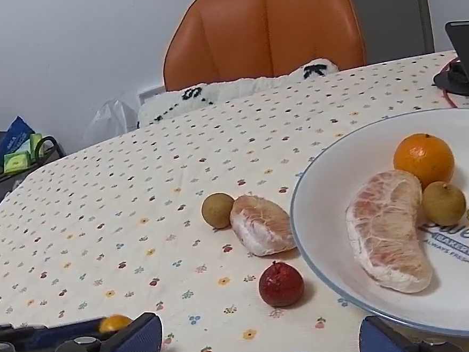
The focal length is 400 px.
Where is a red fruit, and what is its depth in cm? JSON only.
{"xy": [281, 283], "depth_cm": 21.6}
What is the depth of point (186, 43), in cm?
84.0
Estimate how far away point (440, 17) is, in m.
1.407
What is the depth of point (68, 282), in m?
0.301
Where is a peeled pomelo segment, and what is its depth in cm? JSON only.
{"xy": [382, 213], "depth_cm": 22.2}
